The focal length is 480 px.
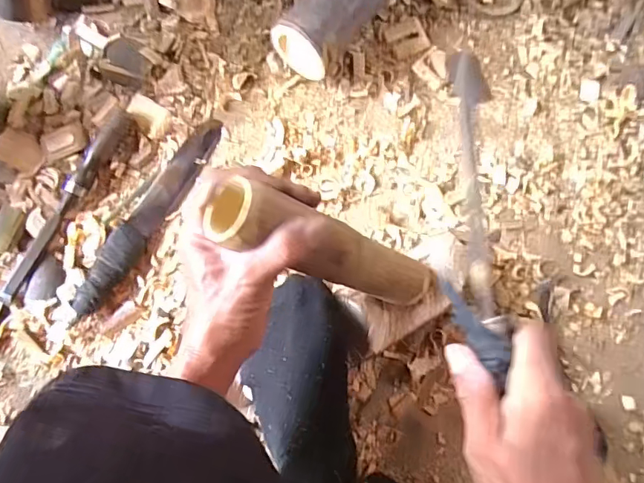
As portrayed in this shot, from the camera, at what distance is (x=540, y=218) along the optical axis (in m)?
0.540

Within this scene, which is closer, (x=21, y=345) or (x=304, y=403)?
(x=304, y=403)

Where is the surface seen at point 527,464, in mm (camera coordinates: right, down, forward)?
(116, 127, 273)

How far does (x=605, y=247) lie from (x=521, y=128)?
6.37 inches

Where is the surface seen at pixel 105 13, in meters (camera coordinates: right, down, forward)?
(-0.260, -0.273, 0.566)

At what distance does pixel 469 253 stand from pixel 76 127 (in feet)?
1.528

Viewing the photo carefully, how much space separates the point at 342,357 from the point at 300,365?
4.0 centimetres

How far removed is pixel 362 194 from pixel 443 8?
25.3 centimetres

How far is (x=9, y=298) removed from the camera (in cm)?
50.4

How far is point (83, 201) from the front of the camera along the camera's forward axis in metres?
0.525

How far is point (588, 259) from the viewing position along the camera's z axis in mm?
533

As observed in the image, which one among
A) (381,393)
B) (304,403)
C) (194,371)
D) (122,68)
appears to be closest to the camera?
(194,371)

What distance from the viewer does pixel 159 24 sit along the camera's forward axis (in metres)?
0.561

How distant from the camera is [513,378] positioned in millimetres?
304

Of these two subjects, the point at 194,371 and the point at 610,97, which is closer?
the point at 194,371

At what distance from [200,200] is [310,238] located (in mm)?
89

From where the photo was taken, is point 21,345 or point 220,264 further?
point 21,345

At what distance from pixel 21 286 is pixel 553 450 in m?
0.517

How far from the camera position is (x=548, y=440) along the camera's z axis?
0.275 m

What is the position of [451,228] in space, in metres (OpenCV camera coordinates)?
(0.145, -0.015, 0.535)

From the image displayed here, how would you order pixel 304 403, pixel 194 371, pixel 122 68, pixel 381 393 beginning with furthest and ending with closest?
1. pixel 122 68
2. pixel 381 393
3. pixel 304 403
4. pixel 194 371

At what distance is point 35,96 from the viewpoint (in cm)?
54.5

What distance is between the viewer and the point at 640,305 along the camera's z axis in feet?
1.711
